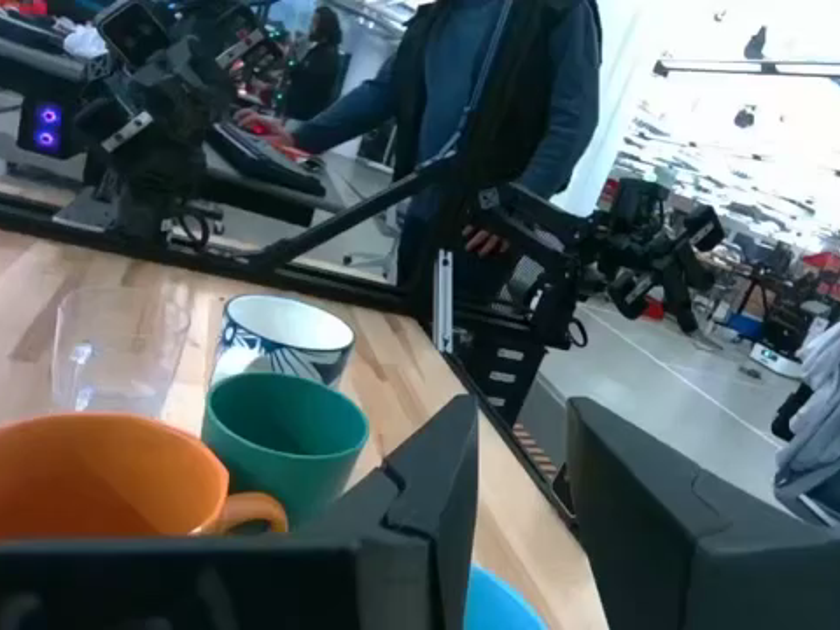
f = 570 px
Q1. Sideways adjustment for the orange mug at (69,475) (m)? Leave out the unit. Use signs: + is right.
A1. -0.180

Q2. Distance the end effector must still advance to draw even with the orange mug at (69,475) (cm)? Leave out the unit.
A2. 10.2

